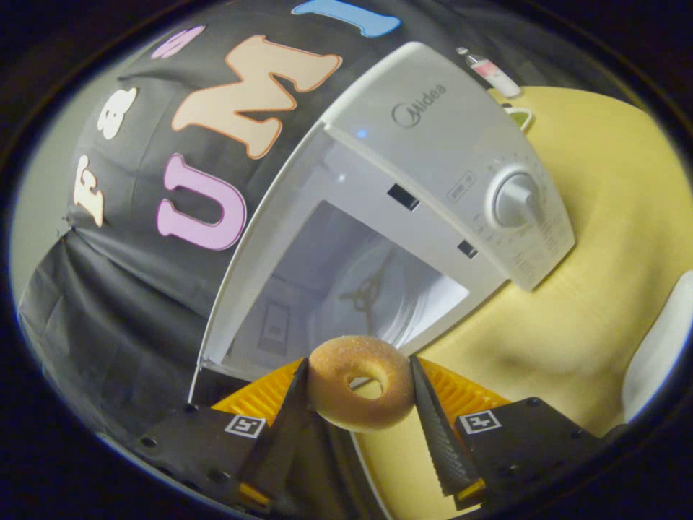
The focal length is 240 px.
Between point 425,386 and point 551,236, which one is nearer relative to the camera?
point 425,386

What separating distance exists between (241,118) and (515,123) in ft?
1.835

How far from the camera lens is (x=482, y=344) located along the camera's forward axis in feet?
0.652

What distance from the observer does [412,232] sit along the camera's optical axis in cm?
16.0

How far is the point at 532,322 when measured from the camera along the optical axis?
0.163 m

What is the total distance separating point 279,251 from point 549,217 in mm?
206

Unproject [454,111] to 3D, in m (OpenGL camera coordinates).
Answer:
(0.050, 0.082, -0.080)

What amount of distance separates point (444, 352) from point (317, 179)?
0.803ft

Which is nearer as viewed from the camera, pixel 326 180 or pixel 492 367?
pixel 326 180

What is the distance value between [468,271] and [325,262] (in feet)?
1.018

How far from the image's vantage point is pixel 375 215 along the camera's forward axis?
0.493 feet

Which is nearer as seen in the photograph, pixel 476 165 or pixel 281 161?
pixel 476 165

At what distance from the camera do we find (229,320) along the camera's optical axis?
199 millimetres

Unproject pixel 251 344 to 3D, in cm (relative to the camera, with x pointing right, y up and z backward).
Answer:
(-14.2, -14.1, -30.1)

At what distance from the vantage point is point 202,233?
1.926 feet

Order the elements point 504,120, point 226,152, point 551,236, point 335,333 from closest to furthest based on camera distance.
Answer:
point 504,120 → point 551,236 → point 335,333 → point 226,152

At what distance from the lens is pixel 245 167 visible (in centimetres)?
49.2

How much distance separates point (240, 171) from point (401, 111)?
538 mm

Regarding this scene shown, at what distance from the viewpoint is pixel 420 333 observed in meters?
0.234

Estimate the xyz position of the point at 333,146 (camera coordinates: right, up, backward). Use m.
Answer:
(-0.008, 0.072, -0.116)

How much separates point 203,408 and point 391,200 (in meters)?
0.165

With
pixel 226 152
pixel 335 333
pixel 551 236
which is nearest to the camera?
pixel 551 236

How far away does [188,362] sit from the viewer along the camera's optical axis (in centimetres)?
63.3
